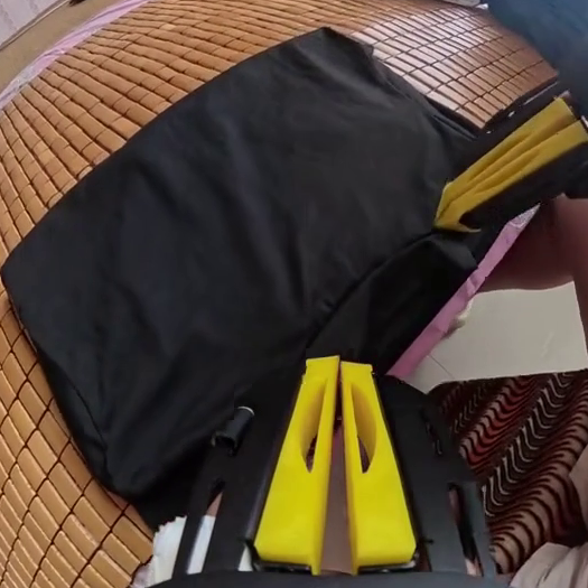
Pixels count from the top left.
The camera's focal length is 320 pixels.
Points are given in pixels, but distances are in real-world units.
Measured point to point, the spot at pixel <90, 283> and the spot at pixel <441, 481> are 35cm apart.
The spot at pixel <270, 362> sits 26cm from the camera.
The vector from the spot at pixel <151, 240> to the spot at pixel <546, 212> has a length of 53cm.
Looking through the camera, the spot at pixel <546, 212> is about 38cm away.
